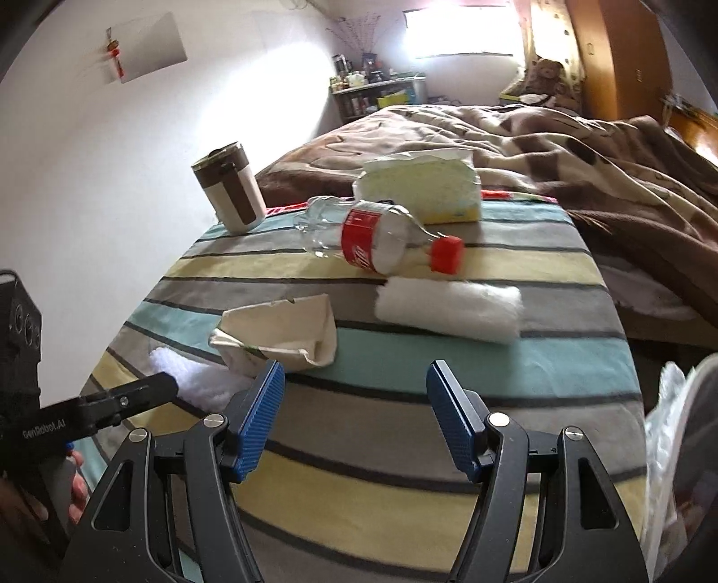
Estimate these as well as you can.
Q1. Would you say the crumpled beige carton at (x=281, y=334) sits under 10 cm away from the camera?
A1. No.

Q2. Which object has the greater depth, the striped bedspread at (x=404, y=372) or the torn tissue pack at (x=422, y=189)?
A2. Looks like the torn tissue pack.

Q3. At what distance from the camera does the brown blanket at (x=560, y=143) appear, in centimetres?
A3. The camera is 41.5 cm from the brown blanket at (x=560, y=143).

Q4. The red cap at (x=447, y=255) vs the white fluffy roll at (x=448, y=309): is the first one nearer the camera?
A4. No.

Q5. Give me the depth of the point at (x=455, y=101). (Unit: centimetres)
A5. The camera is 186.0 cm from the point at (x=455, y=101).

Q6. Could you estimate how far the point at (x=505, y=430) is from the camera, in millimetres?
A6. Looks like 65 mm.

